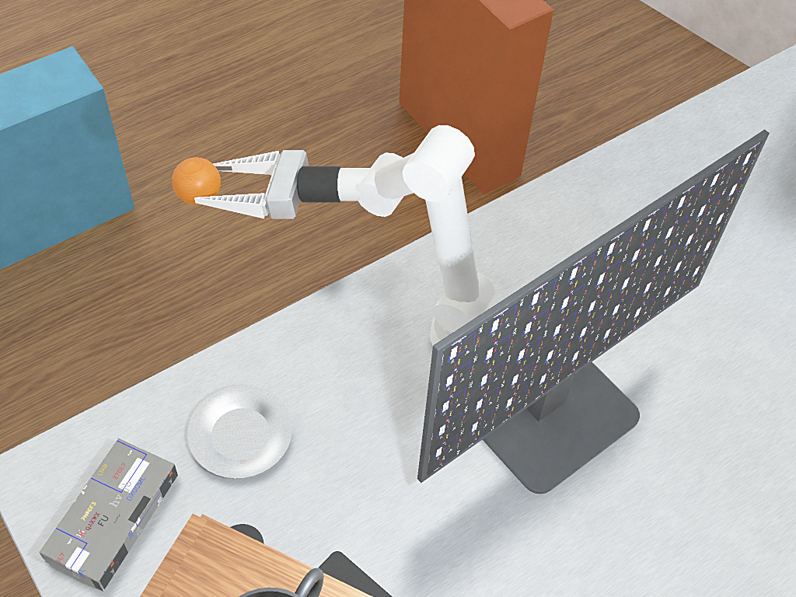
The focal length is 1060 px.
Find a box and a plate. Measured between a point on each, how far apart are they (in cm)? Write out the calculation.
Box: at (109, 514), depth ≈ 143.8 cm
Plate: at (239, 431), depth ≈ 155.3 cm
Offset across the image ≈ 18.6 cm
Depth offset = 155.3 − 143.8 = 11.5 cm
Distance = √(offset across the image² + depth offset²) = √(18.6² + 11.5²) = 21.9 cm
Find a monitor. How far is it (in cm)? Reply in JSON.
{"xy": [572, 334], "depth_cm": 136.5}
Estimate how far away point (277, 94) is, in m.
3.06
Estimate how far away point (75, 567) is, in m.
1.40
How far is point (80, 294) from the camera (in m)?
2.64
